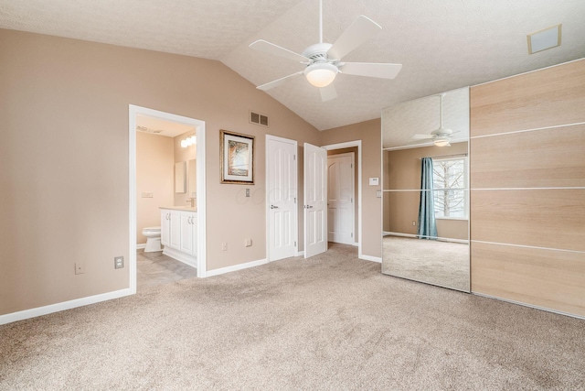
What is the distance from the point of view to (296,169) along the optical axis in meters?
4.86

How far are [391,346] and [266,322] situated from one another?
1041mm

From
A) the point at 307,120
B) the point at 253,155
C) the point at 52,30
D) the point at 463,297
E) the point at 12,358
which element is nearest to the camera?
the point at 12,358

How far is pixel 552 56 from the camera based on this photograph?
2.71m

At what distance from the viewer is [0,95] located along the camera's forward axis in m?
2.28

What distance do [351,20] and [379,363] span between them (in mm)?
3053

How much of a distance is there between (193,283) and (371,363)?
95.3 inches

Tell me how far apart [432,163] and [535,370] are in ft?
7.46

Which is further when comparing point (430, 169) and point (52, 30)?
point (430, 169)

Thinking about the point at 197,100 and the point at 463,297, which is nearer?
the point at 463,297

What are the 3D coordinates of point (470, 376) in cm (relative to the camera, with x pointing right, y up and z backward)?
(111, -113, -162)

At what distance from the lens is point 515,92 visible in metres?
2.73

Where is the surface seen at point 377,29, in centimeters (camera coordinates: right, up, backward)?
(52, 101, -158)

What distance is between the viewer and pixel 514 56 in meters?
2.77

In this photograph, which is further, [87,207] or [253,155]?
[253,155]

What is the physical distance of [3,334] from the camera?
211 cm

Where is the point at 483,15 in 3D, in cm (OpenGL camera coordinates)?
(174, 165, -238)

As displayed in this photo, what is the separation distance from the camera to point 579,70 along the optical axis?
7.95 ft

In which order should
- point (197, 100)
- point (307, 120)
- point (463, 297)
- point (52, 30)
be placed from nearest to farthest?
point (52, 30), point (463, 297), point (197, 100), point (307, 120)

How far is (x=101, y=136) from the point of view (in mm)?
2773

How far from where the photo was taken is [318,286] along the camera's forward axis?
324 centimetres

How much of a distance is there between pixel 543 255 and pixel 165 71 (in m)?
4.64

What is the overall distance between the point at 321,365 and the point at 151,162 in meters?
5.56
